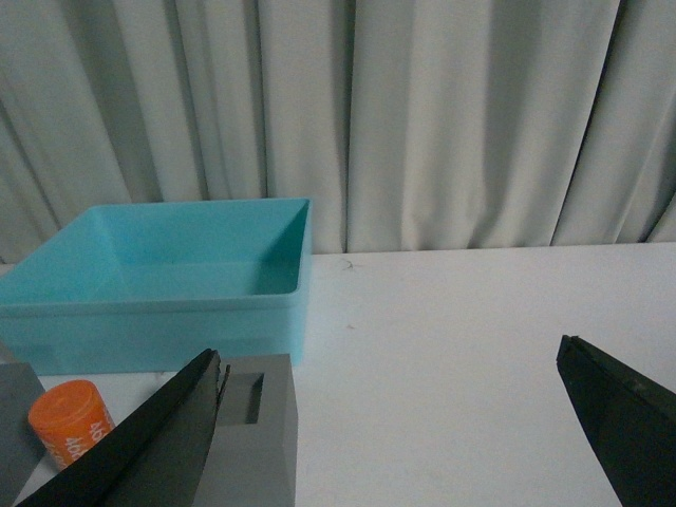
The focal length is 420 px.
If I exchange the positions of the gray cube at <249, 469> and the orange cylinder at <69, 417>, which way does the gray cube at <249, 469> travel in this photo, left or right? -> left
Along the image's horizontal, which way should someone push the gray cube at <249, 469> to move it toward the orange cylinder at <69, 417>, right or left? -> left
